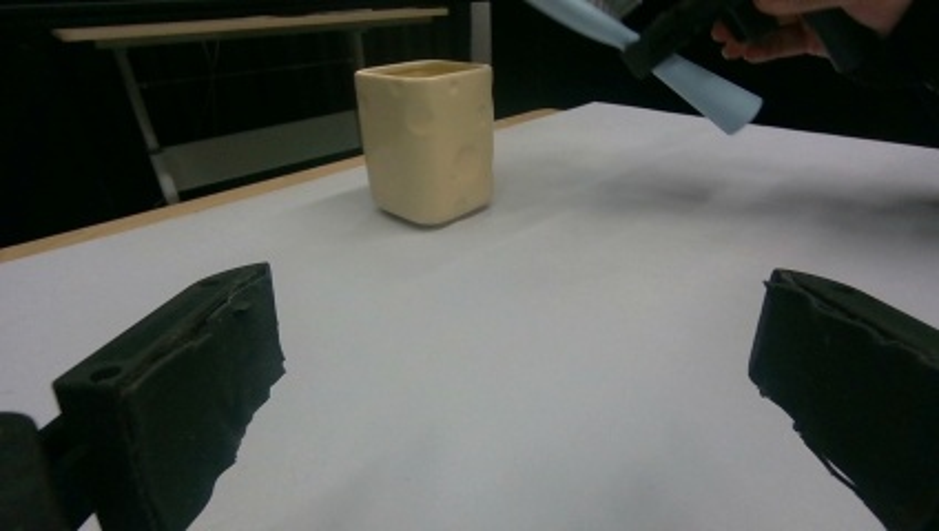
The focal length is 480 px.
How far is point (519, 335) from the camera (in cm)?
25.7
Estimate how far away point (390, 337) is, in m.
0.259
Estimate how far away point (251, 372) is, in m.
0.081
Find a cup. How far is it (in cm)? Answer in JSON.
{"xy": [426, 98], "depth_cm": 32.5}
